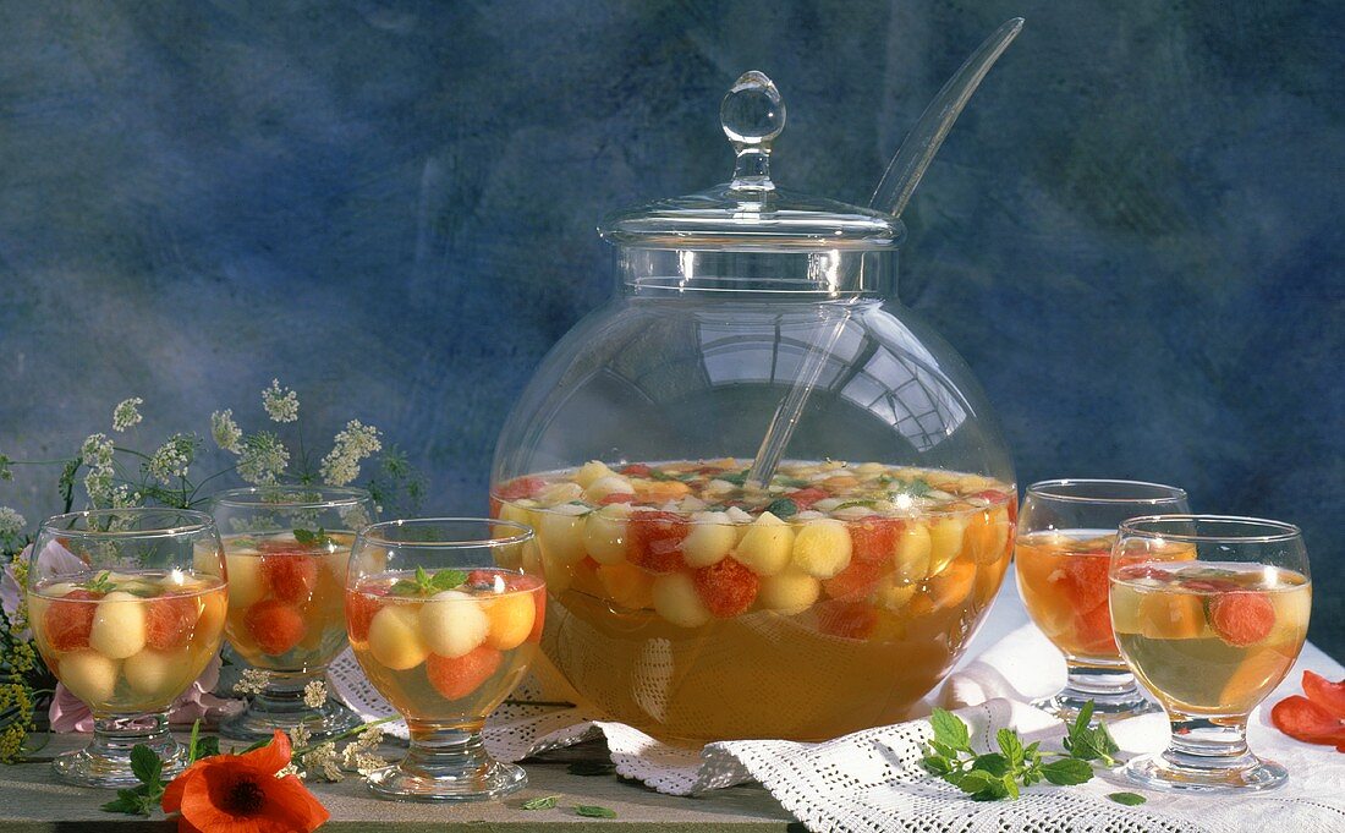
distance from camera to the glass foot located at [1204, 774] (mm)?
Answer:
1068
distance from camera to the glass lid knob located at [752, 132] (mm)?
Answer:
1172
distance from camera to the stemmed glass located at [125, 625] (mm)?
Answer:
1060
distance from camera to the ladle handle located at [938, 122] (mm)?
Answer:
1167
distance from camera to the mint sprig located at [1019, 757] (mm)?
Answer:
1065
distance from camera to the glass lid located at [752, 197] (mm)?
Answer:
1156
